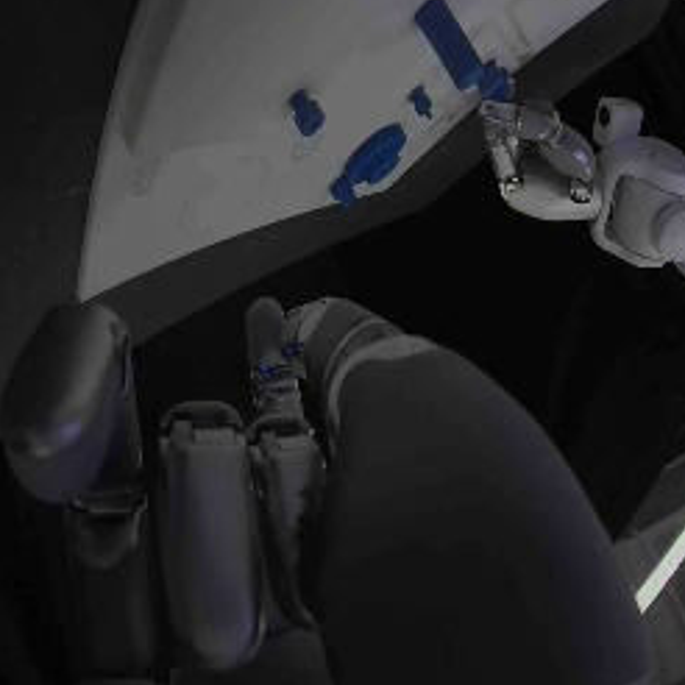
farther from camera: the spot at (243, 37) than the spot at (121, 179)? No
Range to the spot at (680, 310)? Tell me briefly. Maybe 805 mm.
Find the real distance, not the image one, between the spot at (530, 59) and the spot at (121, 179). Tell me briefly. roughly 397 mm
